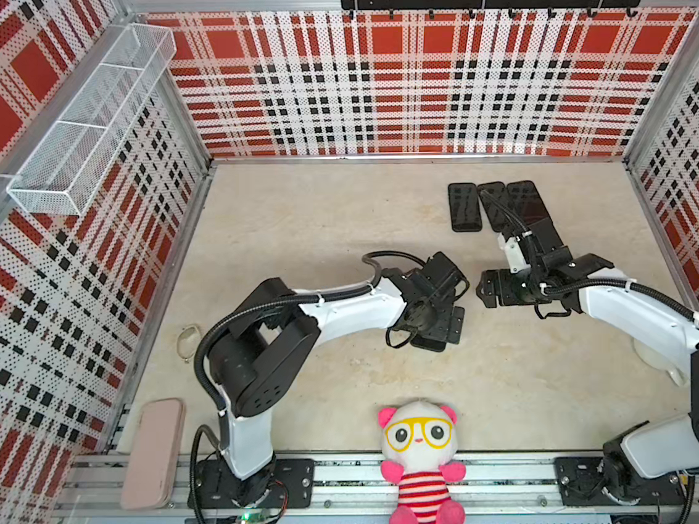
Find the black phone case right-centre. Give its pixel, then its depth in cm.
(498, 202), 112.1 cm
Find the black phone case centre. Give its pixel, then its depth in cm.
(464, 197), 113.1 cm
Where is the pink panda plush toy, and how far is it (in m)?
(420, 436), 0.722 m
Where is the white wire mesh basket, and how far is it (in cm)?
(61, 176), 69.3 cm
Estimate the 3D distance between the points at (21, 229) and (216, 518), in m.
0.544
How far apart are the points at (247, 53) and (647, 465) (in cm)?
105.9
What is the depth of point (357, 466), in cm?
77.7
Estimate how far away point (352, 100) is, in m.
1.148
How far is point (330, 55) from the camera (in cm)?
103.9
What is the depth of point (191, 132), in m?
1.163
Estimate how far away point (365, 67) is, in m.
1.074
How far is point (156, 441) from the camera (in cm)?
77.2
